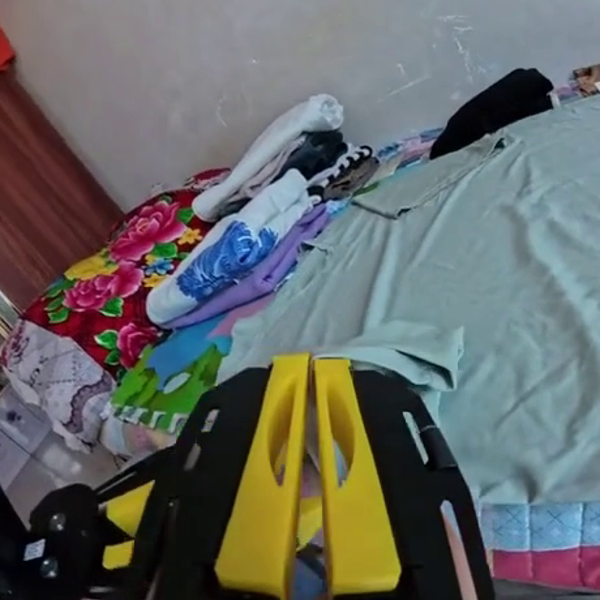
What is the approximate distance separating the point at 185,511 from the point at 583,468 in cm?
22.8

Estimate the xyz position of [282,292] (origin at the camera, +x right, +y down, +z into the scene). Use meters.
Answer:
(-0.033, -0.015, 0.703)

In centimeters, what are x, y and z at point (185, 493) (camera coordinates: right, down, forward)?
(-2.4, 3.9, 6.7)

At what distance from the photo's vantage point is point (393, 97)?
1.21 metres

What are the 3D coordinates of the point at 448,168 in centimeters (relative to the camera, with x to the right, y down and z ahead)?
(31.9, -29.5, 75.4)

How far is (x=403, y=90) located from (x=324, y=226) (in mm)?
651

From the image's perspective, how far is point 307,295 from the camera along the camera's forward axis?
65.5cm

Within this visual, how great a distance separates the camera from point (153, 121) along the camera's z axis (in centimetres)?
162.6

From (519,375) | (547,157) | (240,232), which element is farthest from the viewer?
(240,232)

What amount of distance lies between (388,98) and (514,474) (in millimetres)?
1327

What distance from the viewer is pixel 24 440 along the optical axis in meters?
3.35

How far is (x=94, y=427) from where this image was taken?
906 millimetres

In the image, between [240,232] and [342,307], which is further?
[240,232]

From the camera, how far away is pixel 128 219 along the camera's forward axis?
4.913 ft

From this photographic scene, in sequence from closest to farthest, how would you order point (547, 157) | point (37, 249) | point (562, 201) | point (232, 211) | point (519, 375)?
point (519, 375)
point (562, 201)
point (547, 157)
point (232, 211)
point (37, 249)

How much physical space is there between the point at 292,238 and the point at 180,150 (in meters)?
1.12

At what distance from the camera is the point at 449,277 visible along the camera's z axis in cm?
41.9

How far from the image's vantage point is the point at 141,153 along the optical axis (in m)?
1.77

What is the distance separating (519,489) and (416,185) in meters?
0.72

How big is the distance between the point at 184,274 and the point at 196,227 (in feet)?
1.66

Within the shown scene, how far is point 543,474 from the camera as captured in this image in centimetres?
18.2

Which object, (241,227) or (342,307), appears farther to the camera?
(241,227)

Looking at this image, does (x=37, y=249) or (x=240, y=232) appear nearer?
(x=240, y=232)
